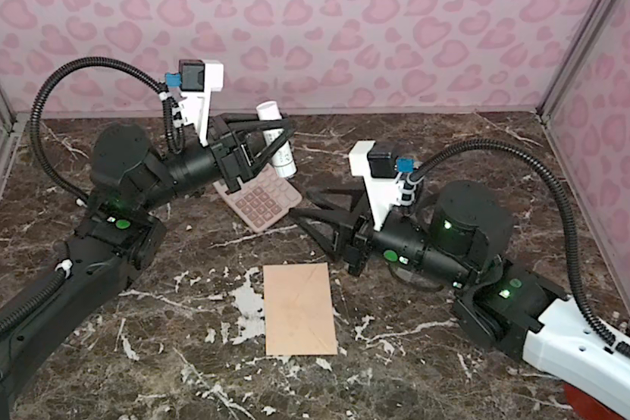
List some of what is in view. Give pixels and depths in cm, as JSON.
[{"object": "peach envelope", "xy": [300, 319], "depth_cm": 92.9}]
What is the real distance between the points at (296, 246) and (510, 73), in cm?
60.5
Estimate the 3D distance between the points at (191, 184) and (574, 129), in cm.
94.5
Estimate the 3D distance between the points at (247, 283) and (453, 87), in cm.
63.4
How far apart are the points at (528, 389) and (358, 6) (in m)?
0.710
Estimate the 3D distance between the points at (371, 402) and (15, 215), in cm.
71.0
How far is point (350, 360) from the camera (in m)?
0.890
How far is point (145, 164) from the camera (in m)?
0.561
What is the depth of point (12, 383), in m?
0.456
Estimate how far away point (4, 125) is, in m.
1.263
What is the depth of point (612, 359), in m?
0.483
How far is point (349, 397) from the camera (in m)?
0.852
